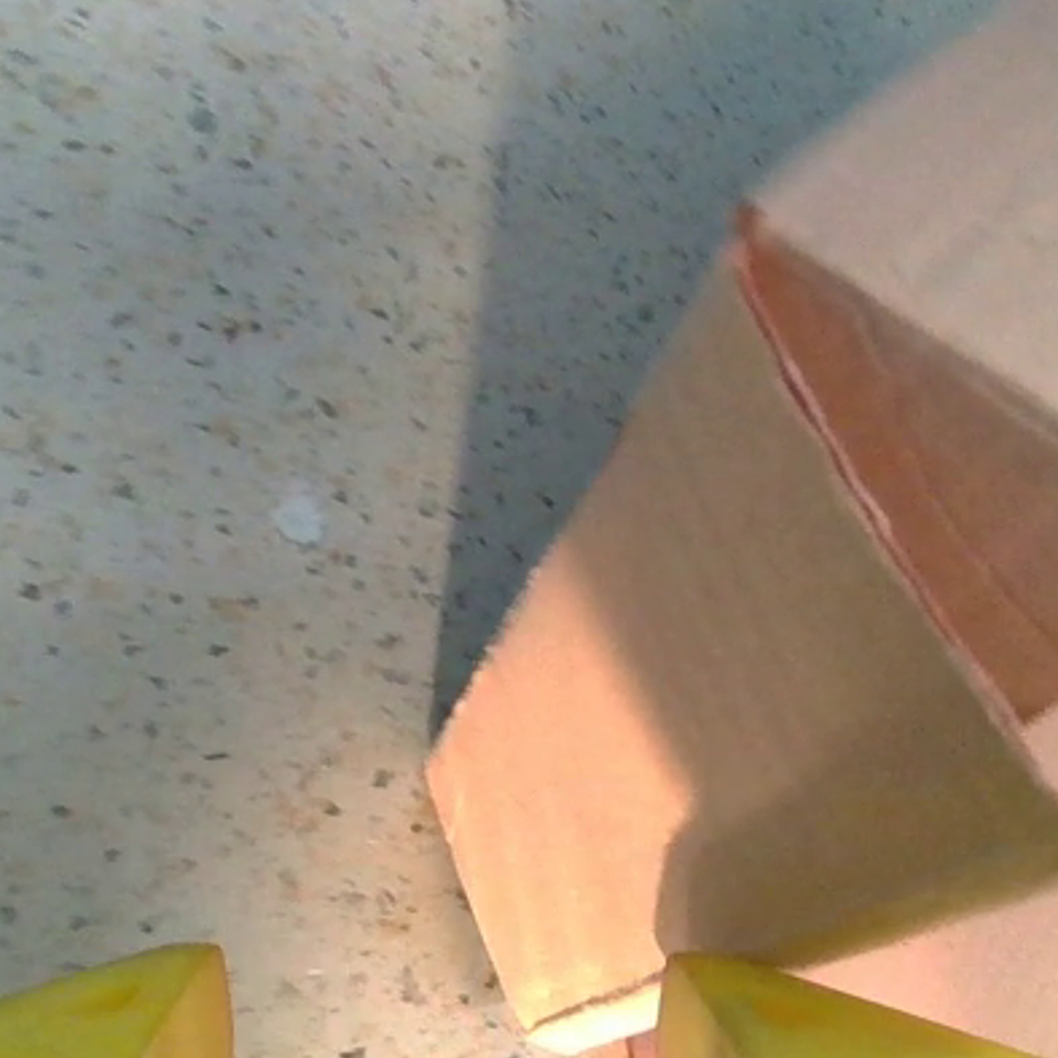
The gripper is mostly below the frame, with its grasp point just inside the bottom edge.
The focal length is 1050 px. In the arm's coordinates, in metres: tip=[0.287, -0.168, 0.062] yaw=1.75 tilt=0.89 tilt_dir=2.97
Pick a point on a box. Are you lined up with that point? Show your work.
Box: pixel (825, 694)
Where the gripper would land if lowered straight down: (293, 1006)
Error right in the image: about 0.016 m
Error up in the image: about 0.022 m
Image right, in the arm's axes = (cos(yaw), sin(yaw)) = (cos(1.75), sin(1.75)) = (-0.178, 0.984)
Image up, in the arm's axes = (-sin(yaw), cos(yaw)) = (-0.984, -0.178)
Move = error right * image right + error up * image up = 0.016 * (-0.178, 0.984) + 0.022 * (-0.984, -0.178) = (-0.024, 0.012) m
New position = tip + move = (0.287, -0.168) + (-0.024, 0.012) = (0.263, -0.156) m
Length of the move = sqrt((-0.024)^2 + 0.012^2) = 0.027 m
Lined up (within 0.02 m)? 0.027 >= 0.02, so no
